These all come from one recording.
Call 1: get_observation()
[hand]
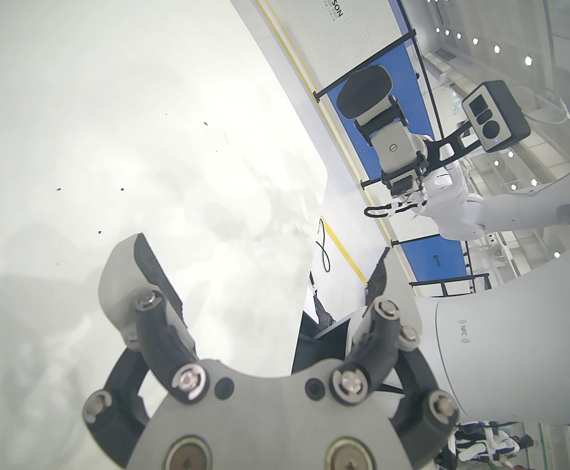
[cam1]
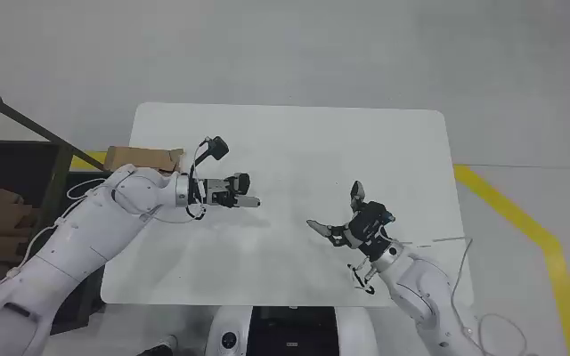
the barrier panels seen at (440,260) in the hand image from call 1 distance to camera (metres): 3.53
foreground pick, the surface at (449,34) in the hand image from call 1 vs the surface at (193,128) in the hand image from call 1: surface at (193,128) in the hand image from call 1
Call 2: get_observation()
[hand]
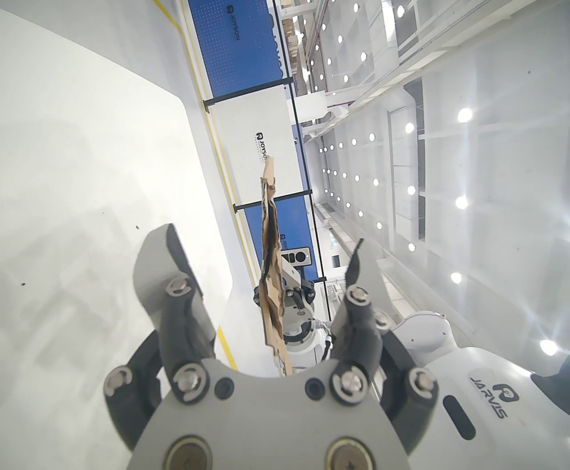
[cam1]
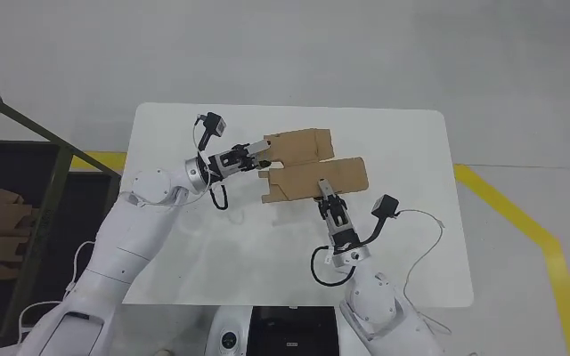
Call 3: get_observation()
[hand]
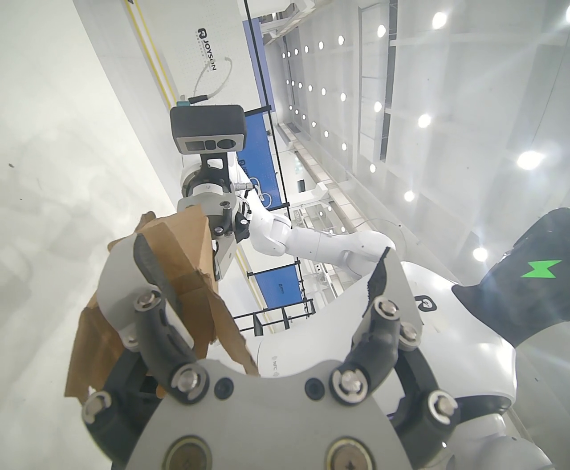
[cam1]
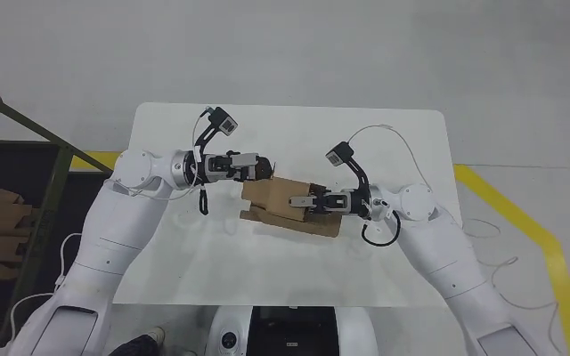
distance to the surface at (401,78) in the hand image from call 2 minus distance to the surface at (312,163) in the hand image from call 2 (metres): -3.28
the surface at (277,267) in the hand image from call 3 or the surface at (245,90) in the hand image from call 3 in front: surface at (245,90) in the hand image from call 3
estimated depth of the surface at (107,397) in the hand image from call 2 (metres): 0.06
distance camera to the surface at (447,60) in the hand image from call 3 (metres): 3.23
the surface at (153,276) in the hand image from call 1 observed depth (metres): 0.09
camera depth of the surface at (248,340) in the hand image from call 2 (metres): 2.70
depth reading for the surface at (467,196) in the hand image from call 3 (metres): 3.65
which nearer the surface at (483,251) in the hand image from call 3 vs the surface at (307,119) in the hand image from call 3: surface at (483,251) in the hand image from call 3
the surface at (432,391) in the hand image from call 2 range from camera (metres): 0.06
